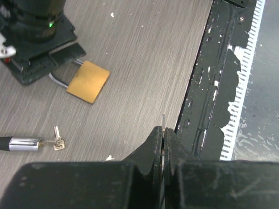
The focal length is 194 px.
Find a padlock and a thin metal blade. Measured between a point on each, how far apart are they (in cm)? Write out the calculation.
Padlock: pixel (88, 81), depth ≈ 33.6 cm
Thin metal blade: pixel (163, 119), depth ≈ 37.8 cm
Difference in the image plane ≈ 14.9 cm
Depth difference = 37.8 - 33.6 = 4.2 cm
Total distance = sqrt(difference in the image plane^2 + depth difference^2) = sqrt(14.9^2 + 4.2^2) = 15.5 cm
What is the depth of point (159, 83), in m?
0.39
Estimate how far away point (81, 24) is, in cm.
36.8
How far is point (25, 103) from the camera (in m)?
0.33
